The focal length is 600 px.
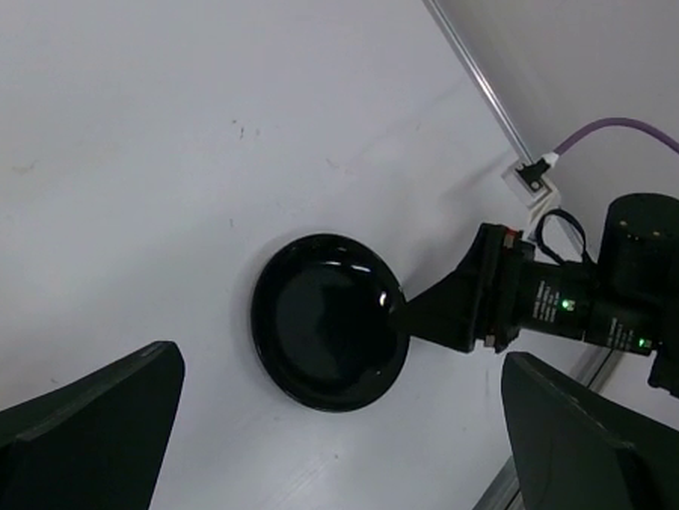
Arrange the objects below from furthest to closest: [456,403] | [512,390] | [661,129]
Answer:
[661,129] → [456,403] → [512,390]

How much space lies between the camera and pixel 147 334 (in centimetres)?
43.2

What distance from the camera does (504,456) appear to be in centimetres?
57.1

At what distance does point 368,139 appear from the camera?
58.1cm

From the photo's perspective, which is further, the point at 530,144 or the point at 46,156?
the point at 530,144

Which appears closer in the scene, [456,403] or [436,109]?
[456,403]

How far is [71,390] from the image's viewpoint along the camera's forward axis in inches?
4.32

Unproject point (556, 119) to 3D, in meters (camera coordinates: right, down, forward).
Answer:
(0.261, -0.162, 0.713)

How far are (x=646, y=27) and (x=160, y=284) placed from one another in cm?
53.0

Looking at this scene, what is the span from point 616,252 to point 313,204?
0.836 feet

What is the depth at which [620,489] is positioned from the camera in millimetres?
77

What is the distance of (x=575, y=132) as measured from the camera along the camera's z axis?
2.299 feet

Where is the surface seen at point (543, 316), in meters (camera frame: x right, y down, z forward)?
(0.149, 0.045, 0.425)

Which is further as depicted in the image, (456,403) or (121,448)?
(456,403)

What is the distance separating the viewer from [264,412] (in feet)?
1.512

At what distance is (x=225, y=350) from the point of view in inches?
18.02

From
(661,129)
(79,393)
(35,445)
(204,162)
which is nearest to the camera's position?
(35,445)

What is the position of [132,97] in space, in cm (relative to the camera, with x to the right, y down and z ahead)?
(-16.0, -12.1, 47.2)

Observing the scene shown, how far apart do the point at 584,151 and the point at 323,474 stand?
49.2cm

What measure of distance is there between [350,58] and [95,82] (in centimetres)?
24.6

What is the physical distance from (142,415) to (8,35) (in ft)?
1.349

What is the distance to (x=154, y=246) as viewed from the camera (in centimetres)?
45.1

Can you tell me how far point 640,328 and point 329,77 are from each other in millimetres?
356
